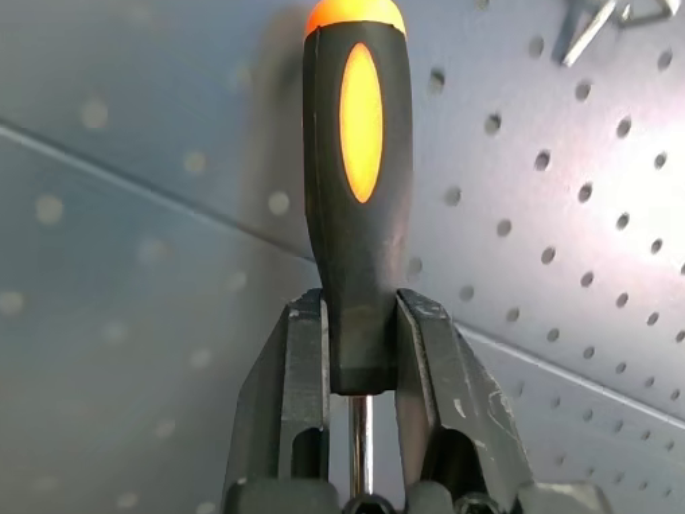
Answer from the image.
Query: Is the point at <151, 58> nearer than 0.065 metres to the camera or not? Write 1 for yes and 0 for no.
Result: 0
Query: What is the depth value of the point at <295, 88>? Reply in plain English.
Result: 0.140 metres or so.
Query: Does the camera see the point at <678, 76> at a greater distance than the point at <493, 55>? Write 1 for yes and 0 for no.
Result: 1
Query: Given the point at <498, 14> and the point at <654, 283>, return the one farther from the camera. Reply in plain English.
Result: The point at <654, 283> is further.
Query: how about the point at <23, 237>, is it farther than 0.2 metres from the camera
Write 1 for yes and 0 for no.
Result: 0
